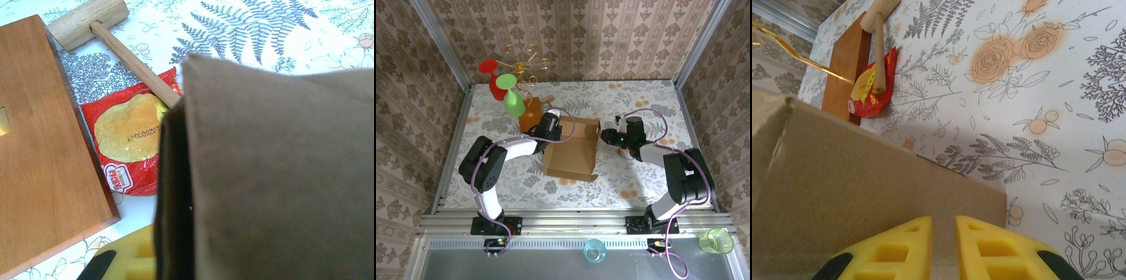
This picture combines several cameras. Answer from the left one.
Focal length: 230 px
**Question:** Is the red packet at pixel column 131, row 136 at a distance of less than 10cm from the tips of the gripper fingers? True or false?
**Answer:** true

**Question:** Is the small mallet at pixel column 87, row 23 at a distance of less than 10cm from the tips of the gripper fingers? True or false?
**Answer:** false

